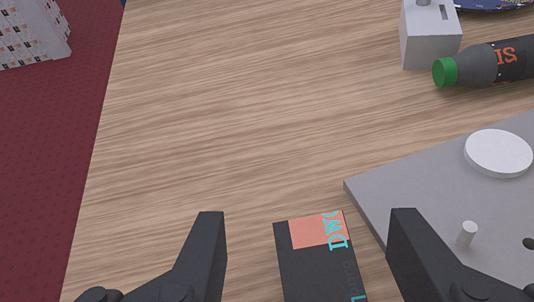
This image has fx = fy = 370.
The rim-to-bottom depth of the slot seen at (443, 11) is 1 cm.
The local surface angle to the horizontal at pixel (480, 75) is 79 degrees.
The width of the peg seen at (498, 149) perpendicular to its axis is 5 cm.
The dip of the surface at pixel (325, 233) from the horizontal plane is 8 degrees.
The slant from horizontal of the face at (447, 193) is 0 degrees.
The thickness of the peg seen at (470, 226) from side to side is 1 cm.
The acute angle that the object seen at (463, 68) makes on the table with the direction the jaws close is 6 degrees.
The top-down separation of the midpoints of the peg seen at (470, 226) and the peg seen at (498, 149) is 10 cm.
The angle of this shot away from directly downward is 43 degrees.
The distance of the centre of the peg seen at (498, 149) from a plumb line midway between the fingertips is 23 cm.
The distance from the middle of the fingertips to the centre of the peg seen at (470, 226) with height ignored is 14 cm.
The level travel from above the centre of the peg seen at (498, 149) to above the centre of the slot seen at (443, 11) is 19 cm.
